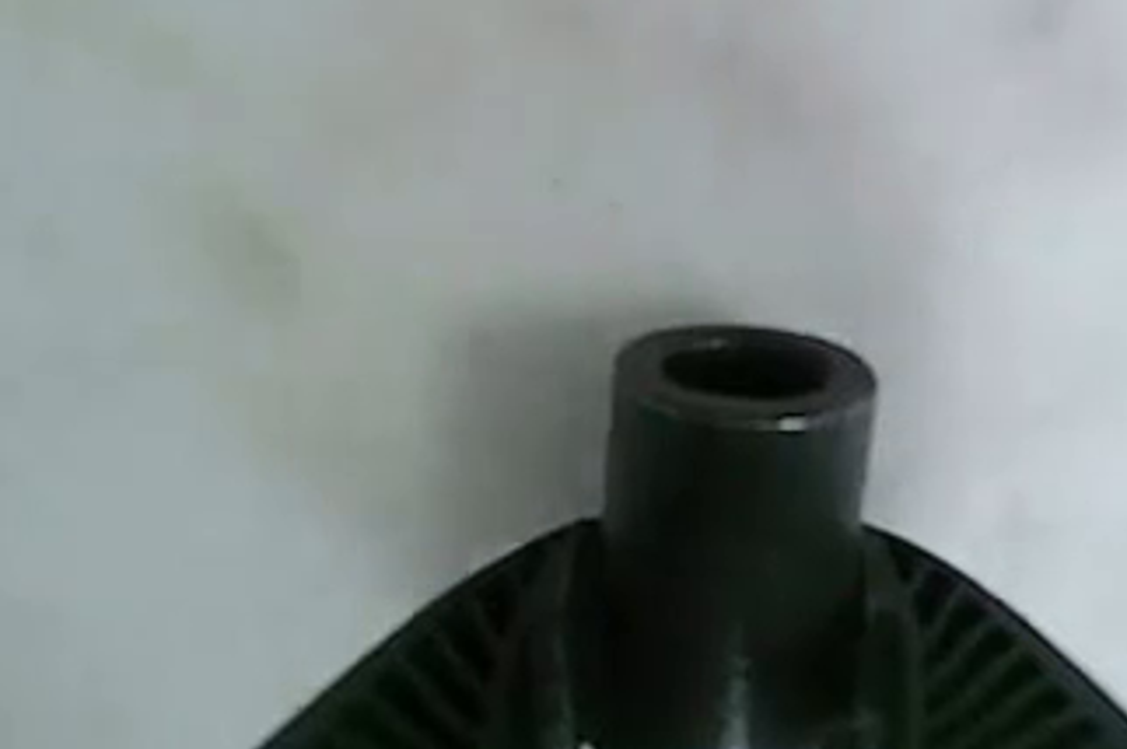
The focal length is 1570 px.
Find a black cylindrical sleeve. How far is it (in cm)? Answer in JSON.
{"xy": [740, 498], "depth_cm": 10.9}
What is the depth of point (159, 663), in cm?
13.1
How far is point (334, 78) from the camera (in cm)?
12.0
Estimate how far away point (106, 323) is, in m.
0.124
